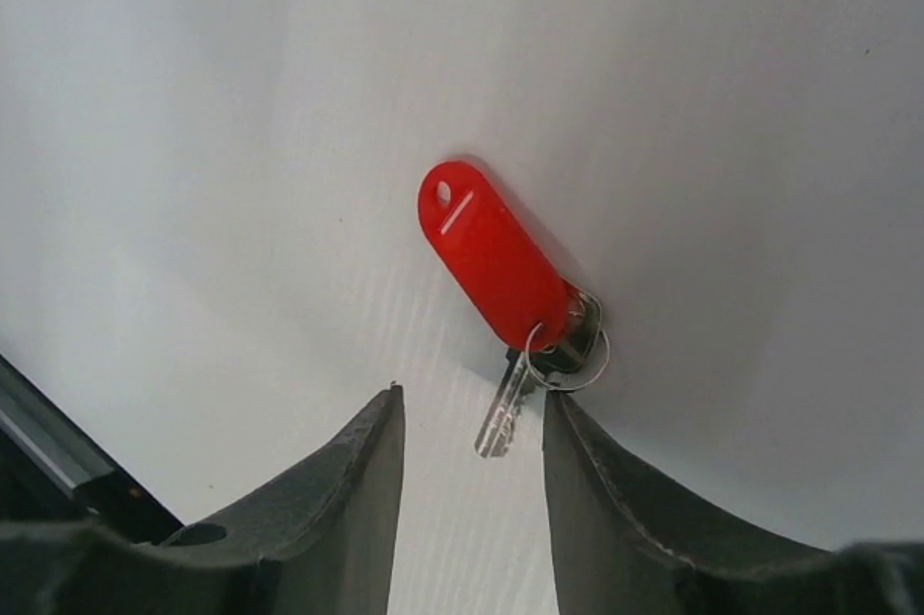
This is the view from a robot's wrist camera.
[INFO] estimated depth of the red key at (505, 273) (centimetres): 14.5
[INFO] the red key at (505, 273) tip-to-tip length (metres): 0.048
